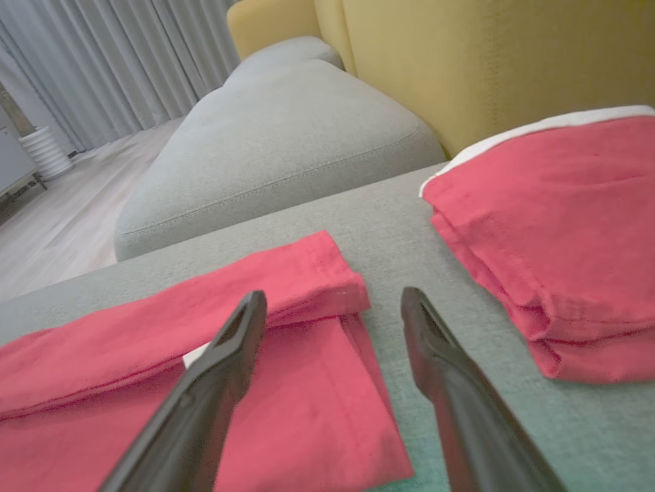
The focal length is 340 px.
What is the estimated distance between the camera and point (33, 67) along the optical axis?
3002 millimetres

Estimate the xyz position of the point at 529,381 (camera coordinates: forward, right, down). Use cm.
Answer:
(13.0, 8.2, 5.5)

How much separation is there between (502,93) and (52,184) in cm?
320.9

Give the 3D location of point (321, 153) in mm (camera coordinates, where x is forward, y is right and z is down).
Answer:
(510, -9, -136)

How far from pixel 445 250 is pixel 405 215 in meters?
0.058

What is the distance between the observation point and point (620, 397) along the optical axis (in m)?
0.117

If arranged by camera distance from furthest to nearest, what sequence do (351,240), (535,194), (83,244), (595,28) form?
(83,244) > (595,28) > (351,240) > (535,194)

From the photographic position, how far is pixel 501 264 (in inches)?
6.29

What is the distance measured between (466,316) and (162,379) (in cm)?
15.2

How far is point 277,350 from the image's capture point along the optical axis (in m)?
0.164

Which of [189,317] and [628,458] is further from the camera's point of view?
[189,317]

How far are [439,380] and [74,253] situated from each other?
1689 mm

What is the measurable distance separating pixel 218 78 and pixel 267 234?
11.313 feet

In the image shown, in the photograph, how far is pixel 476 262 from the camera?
17.1 cm

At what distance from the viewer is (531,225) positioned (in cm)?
15.9

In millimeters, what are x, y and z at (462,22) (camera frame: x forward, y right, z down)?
(418, 163, -268)

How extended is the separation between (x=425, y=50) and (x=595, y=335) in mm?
544

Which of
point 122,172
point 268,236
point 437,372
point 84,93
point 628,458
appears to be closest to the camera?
point 437,372

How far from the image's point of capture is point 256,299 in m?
0.101

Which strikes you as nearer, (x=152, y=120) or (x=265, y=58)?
(x=265, y=58)

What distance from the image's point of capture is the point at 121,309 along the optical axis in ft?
0.640

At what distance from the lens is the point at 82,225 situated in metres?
1.626

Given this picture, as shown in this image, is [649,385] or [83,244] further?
[83,244]
